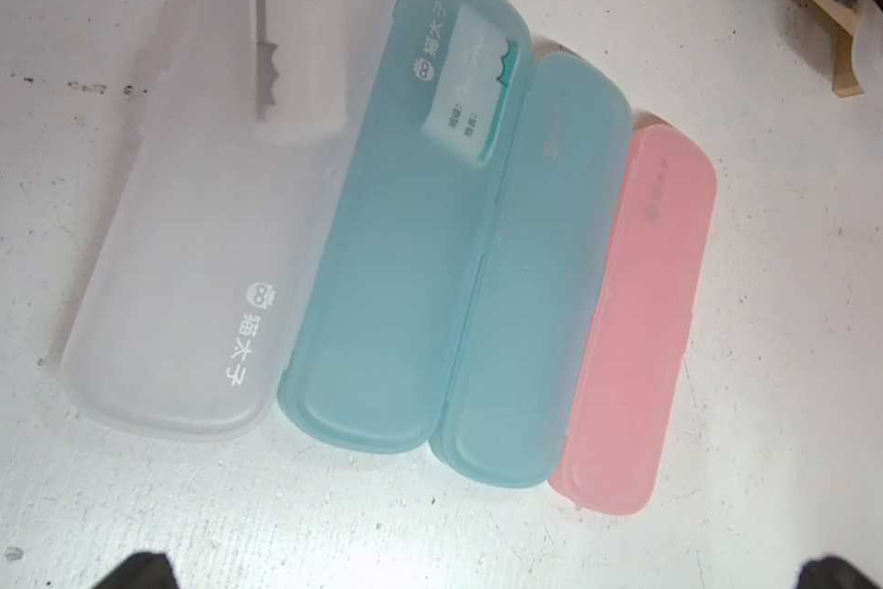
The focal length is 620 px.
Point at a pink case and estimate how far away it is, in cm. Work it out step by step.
Location: (637, 341)
Edges: (596, 510), (684, 136)
Apparent span = sqrt((684 - 596)**2 + (510 - 136)**2) = 384 px
Real span ~ 21.9 cm
Distance = focal length * real span / apparent span = 620 * 21.9 / 384 = 35.4 cm
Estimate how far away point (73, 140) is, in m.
0.228
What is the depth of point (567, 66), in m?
0.342
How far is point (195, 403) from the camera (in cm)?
23.0
